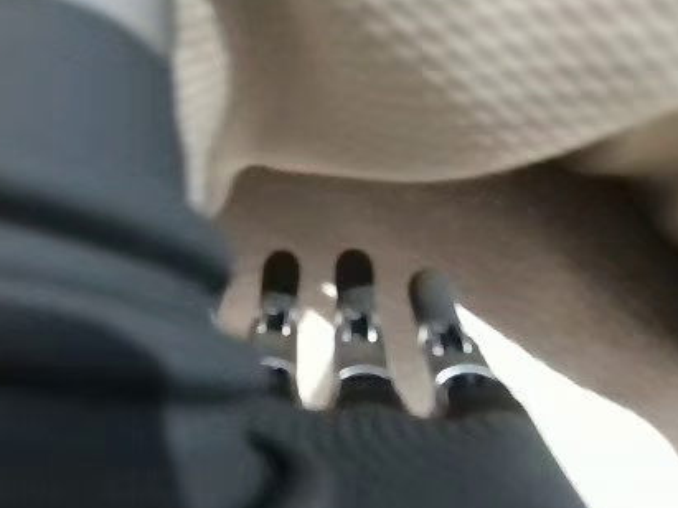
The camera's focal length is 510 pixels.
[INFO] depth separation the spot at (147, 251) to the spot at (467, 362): 57 mm
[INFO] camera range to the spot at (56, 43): 58 mm
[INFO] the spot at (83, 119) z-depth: 57 mm
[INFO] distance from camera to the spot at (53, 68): 57 mm
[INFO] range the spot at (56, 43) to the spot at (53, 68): 4 mm
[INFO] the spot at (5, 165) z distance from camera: 49 mm
